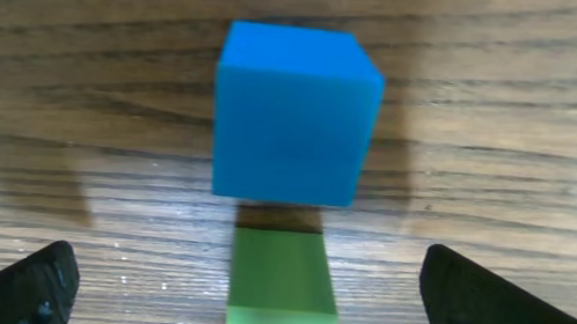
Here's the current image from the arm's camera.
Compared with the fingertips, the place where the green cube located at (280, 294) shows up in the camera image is lower.
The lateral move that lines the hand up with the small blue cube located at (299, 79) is 0.3 inches right.
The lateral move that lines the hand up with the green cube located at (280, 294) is 0.3 inches right.
